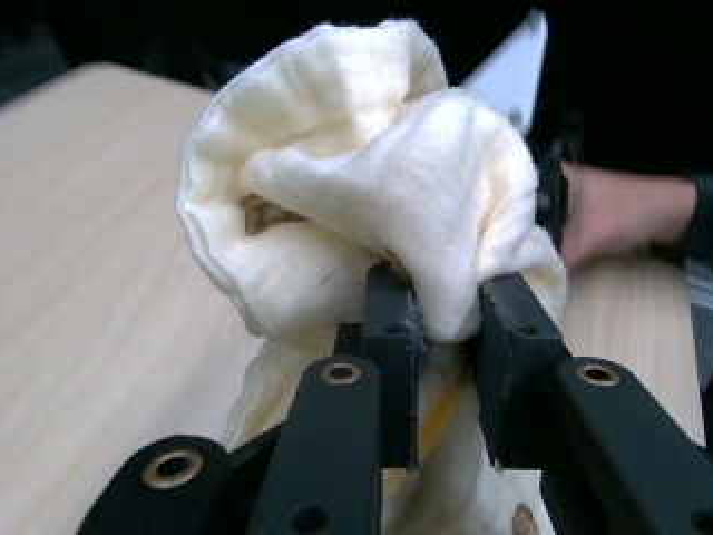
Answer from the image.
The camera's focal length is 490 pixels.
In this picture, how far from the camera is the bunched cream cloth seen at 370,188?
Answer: roughly 92 mm
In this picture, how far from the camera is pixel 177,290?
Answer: roughly 328 mm
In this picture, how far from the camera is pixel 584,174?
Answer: roughly 321 mm
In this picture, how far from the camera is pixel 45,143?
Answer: roughly 426 mm
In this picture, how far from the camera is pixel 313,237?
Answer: roughly 117 mm
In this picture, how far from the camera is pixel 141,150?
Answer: roughly 429 mm
